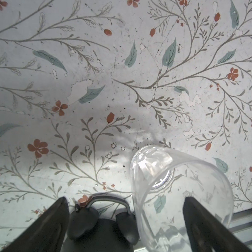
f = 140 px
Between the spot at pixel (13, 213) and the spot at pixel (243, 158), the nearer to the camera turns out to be the spot at pixel (13, 213).
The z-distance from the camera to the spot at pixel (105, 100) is 158 millimeters.
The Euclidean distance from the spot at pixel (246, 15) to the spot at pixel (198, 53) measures 78 millimeters.
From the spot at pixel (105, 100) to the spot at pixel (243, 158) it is 203 millimeters.
